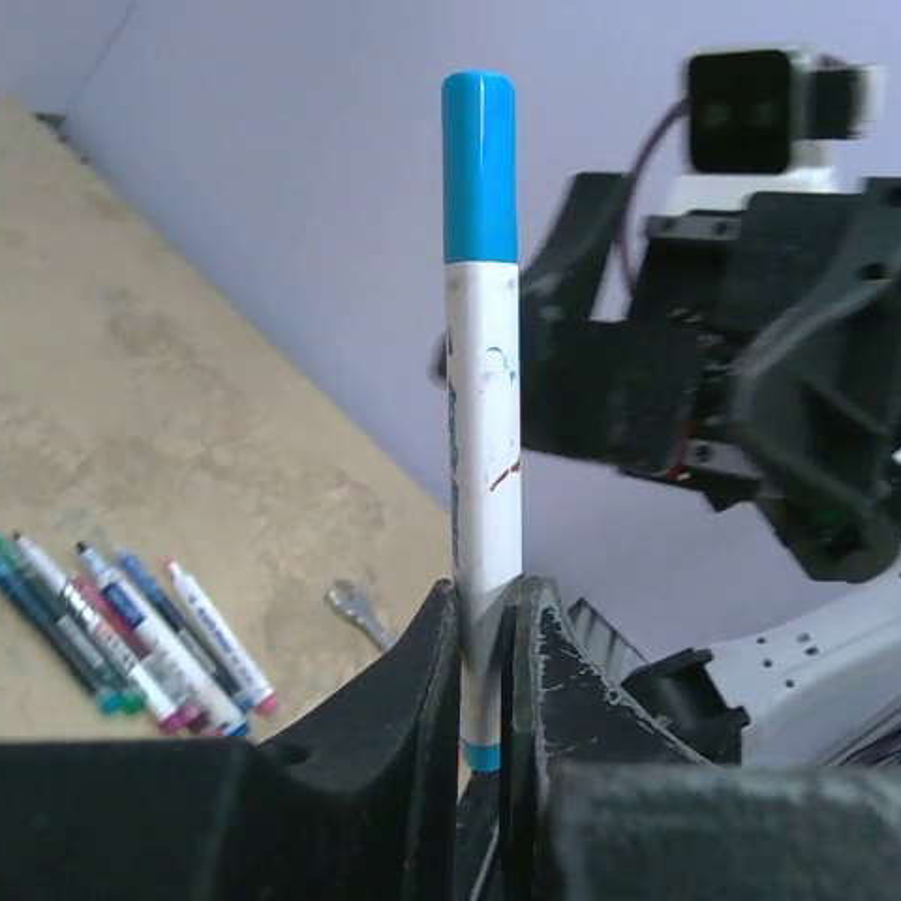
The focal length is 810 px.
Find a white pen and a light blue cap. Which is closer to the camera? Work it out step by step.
White pen: pixel (201, 610), depth ≈ 46.1 cm
Light blue cap: pixel (479, 92), depth ≈ 13.1 cm
Depths: 13.1 < 46.1
Closer to the camera: light blue cap
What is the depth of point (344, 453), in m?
0.730
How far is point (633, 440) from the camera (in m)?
0.258
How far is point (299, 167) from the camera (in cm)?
79.3
